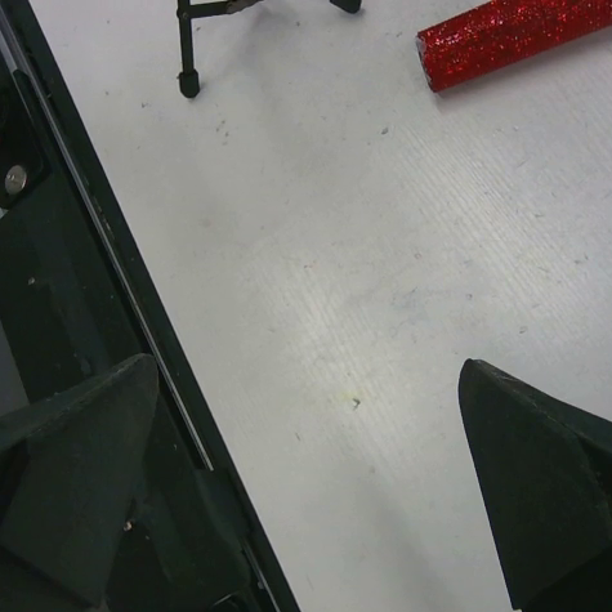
[request] The glittery red microphone within 50 centimetres of the fingers' ends? Reply YES or NO.
[reply] YES
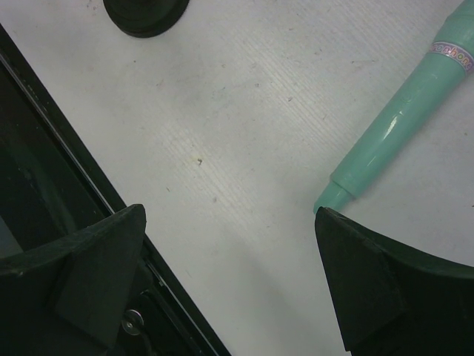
[request] The mint-green stick microphone within 30 centimetres of the fingers' ends? Reply YES or NO.
[reply] YES
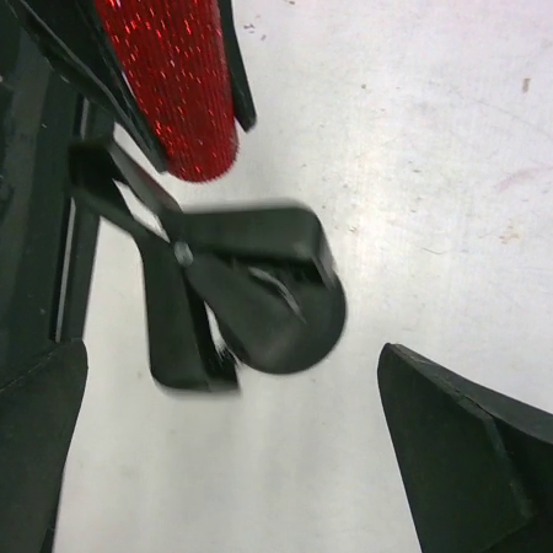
[request] The glittery red microphone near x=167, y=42 within 20 centimetres of the fingers' ends? Reply YES or NO.
[reply] YES
